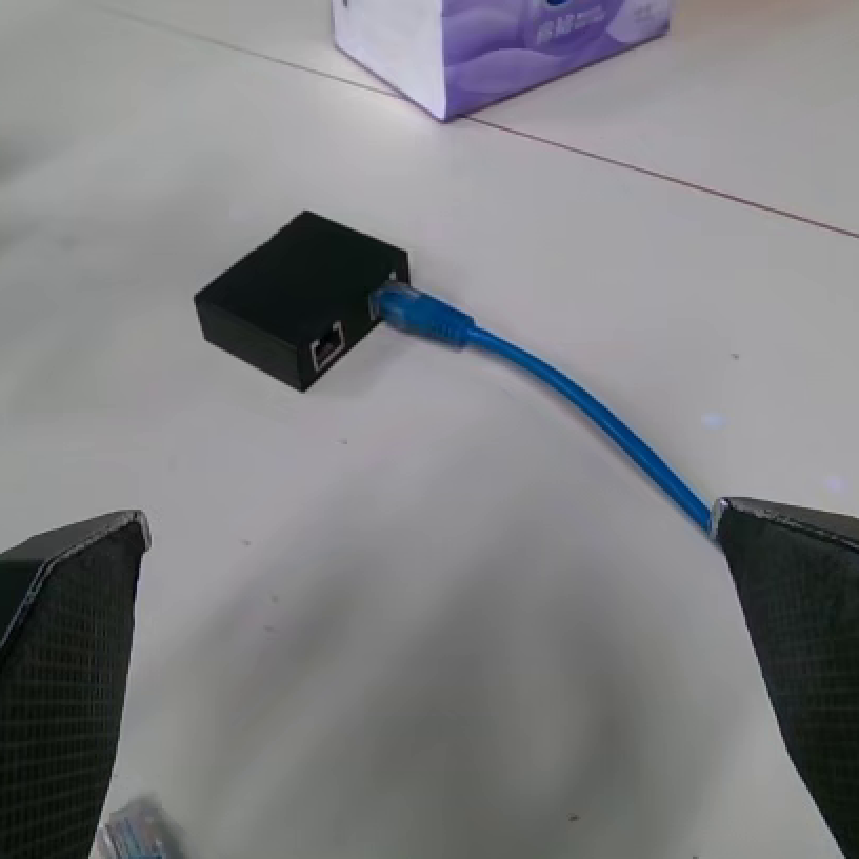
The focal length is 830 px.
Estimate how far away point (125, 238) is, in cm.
30.4
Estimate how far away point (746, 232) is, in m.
0.27
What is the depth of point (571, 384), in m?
0.23
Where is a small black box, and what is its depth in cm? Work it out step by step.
Location: (287, 310)
Edges: (236, 354), (370, 238)
Span in pixels = √((370 - 236)² + (354 - 238)²) = 177 px
Actual span ≈ 5.7 cm
Depth = focal length × actual span / span in pixels = 830 × 5.7 / 177 = 26.7 cm
